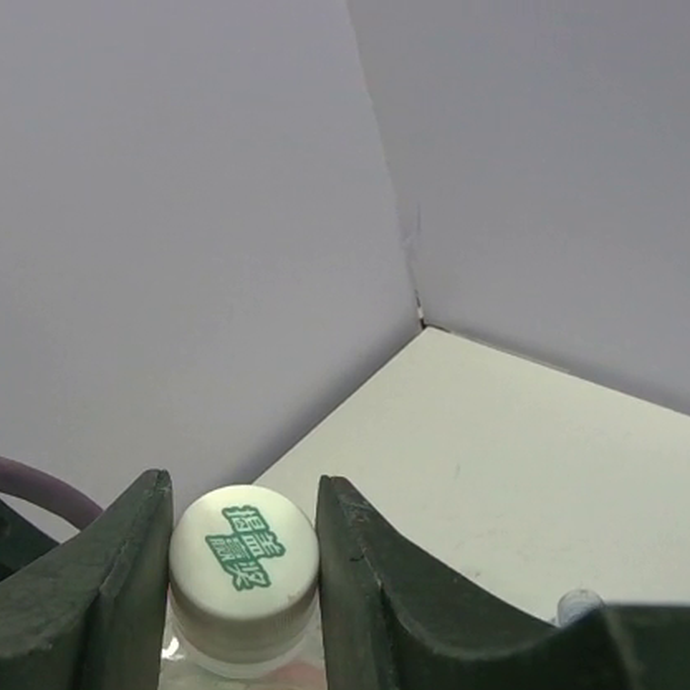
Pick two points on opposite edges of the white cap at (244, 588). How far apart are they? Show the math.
Actual size ~ 3.3 cm
Endpoints: (244, 485), (244, 664)
Size in the image = 664 - 485 = 179 px
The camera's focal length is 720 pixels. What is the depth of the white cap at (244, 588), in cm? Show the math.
Depth = focal length * actual size / size in the image = 720 * 3.3 / 179 = 13.3 cm
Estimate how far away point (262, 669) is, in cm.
13.7
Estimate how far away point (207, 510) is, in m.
0.139
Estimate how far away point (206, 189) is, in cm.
70.0
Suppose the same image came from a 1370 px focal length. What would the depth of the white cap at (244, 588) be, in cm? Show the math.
Depth = focal length * actual size / size in the image = 1370 * 3.3 / 179 = 25.3 cm
